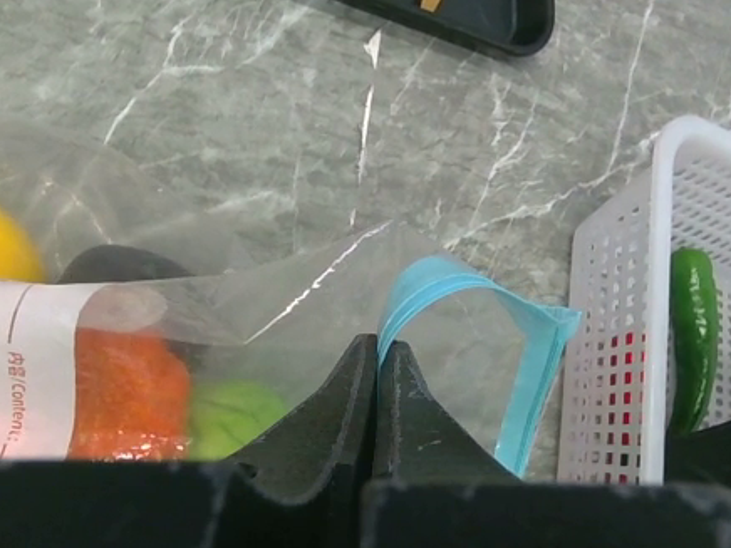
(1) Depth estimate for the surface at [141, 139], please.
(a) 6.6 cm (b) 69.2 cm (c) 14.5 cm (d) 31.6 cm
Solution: d
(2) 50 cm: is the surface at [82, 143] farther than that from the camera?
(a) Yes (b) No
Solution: b
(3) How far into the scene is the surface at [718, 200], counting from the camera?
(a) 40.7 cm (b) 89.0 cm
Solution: a
